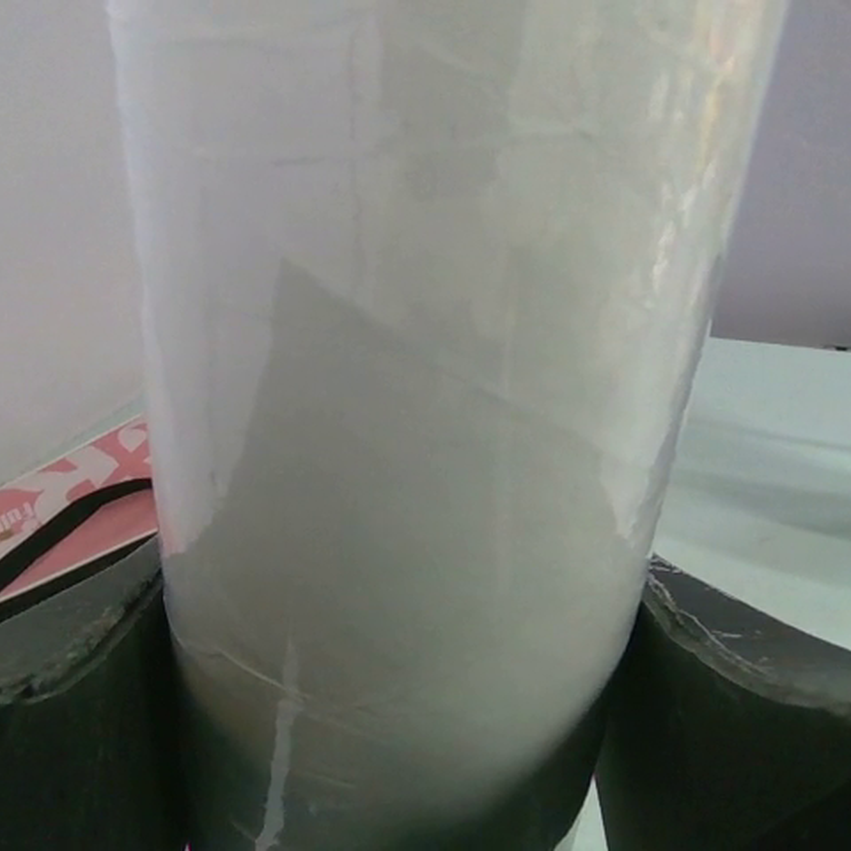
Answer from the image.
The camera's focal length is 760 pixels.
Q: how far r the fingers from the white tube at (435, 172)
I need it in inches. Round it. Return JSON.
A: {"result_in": 4}
